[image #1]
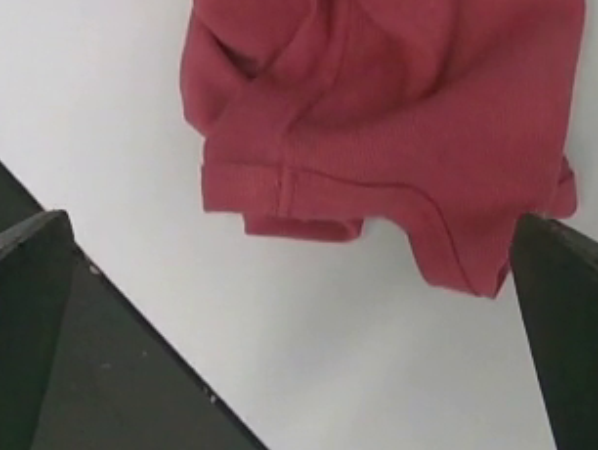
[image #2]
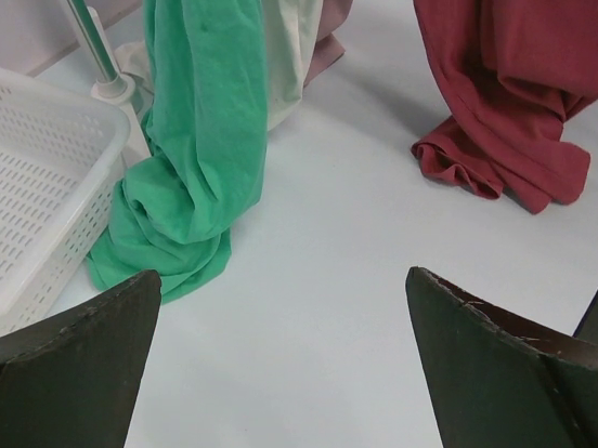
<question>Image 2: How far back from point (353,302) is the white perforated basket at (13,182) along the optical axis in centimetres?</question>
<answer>7.5 centimetres</answer>
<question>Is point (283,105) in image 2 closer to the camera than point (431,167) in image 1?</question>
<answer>No</answer>
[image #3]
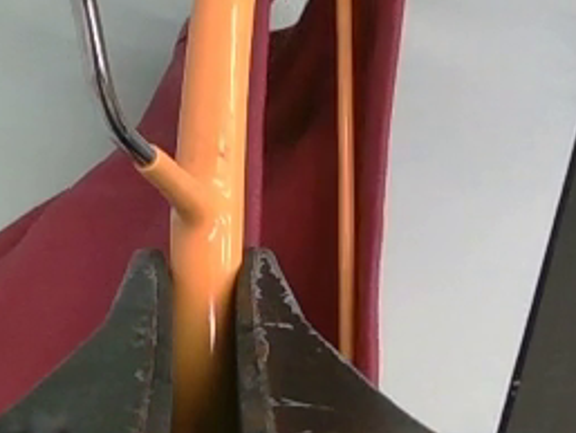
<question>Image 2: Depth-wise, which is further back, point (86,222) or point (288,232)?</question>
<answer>Point (288,232)</answer>
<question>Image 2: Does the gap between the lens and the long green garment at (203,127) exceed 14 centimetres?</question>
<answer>Yes</answer>
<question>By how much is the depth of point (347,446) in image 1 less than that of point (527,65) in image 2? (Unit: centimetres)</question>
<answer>5.1 centimetres</answer>
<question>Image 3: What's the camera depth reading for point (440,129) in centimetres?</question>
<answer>43.4 centimetres</answer>
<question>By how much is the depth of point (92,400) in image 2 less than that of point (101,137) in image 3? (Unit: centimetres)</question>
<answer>30.8 centimetres</answer>
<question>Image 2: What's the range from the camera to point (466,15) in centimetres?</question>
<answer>39.8 centimetres</answer>
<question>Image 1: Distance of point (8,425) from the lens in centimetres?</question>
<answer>12.3 centimetres</answer>
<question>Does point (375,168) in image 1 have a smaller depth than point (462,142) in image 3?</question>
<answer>Yes</answer>
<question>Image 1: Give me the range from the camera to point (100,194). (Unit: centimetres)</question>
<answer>35.2 centimetres</answer>
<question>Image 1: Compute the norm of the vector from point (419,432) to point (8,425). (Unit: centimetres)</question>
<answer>22.8 centimetres</answer>
